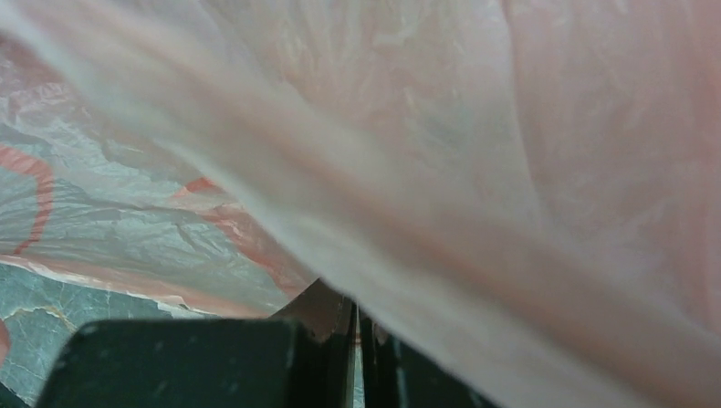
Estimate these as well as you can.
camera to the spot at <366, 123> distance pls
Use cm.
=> 15.9 centimeters.
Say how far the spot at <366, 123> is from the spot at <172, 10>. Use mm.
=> 100 millimeters.
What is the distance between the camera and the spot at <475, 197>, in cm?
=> 15.3 centimeters.
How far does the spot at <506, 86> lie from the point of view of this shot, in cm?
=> 15.1 centimeters.
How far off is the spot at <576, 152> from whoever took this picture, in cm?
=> 15.0 centimeters.
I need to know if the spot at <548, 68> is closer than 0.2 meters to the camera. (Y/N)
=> Y.
